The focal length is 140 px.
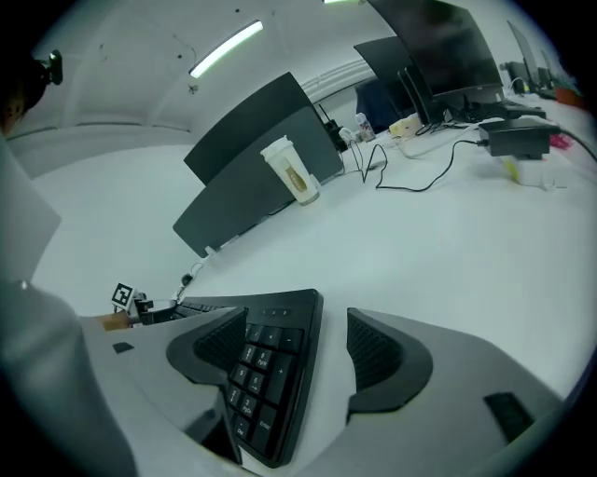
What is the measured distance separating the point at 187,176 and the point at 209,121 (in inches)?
66.19

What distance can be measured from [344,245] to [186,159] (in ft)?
2.576

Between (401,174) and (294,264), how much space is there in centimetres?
27.2

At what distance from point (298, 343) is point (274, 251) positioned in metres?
0.215

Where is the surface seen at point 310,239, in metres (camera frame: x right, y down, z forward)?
(0.023, 0.005, 0.251)

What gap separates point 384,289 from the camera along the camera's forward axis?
0.362ft

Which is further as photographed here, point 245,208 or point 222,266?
point 245,208

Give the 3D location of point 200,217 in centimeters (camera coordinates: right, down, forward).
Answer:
(-42.9, -8.7, 55.1)

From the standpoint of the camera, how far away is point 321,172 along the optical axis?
451 mm

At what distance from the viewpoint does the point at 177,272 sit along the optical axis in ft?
3.873

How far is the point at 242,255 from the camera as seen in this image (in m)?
0.393

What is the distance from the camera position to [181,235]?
608 mm

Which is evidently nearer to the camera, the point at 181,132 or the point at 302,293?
the point at 302,293

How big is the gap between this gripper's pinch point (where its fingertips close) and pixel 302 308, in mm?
27

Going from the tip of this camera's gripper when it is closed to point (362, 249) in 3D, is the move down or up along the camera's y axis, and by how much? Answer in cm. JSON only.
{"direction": "up", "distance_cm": 3.8}

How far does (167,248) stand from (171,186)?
3.213 ft

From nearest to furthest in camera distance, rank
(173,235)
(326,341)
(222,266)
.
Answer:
(326,341) → (222,266) → (173,235)

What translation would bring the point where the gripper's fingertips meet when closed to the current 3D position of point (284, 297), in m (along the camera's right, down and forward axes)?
(-0.006, 0.006, 0.023)

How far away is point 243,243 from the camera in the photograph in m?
0.485

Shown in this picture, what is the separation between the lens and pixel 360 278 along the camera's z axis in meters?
0.135

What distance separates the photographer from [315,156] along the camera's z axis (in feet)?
1.393

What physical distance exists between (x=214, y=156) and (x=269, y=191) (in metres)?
0.339

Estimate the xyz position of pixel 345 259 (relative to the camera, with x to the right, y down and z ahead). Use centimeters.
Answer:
(6.0, 2.7, 16.7)

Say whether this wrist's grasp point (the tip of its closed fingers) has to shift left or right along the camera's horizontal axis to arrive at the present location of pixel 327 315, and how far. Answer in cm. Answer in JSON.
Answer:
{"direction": "right", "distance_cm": 3.7}

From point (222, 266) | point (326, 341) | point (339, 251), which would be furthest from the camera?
point (222, 266)

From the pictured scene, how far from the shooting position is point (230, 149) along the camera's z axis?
52.5cm

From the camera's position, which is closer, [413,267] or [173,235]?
[413,267]
